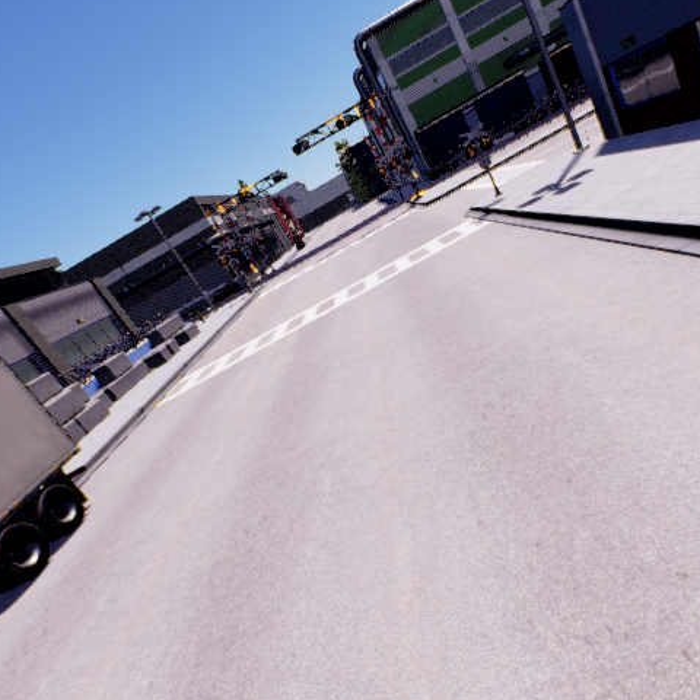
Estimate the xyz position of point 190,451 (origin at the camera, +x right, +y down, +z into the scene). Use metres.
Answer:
(-3.68, 2.36, 11.31)

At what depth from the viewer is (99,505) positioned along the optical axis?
37.3 ft

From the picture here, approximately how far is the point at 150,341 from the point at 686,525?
31.7 m

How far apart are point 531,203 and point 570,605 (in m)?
13.5

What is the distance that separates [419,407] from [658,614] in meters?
4.37

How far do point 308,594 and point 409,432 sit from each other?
2.52 metres

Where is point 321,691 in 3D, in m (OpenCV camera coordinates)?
(-0.21, 2.72, 3.79)

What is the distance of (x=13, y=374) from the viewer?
11.2 metres

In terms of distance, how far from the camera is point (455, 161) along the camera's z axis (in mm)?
44709

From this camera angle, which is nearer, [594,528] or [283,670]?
[594,528]

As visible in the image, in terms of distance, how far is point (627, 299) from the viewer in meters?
6.48

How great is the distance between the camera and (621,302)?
6.50 metres

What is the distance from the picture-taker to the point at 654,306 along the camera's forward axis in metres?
5.94

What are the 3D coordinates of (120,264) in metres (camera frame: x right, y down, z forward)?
(-24.87, -9.41, 53.20)

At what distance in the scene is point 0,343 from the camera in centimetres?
2303

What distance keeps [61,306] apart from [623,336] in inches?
1180

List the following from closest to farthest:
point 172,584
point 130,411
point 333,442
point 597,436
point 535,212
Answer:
point 597,436 → point 172,584 → point 333,442 → point 535,212 → point 130,411

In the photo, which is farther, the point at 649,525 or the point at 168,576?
the point at 168,576

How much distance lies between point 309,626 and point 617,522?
2.91 m

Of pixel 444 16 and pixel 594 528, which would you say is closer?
pixel 594 528

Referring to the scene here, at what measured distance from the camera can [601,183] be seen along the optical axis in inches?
471

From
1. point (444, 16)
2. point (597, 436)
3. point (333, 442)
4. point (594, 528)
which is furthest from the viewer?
point (444, 16)

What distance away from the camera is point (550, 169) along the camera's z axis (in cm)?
1791
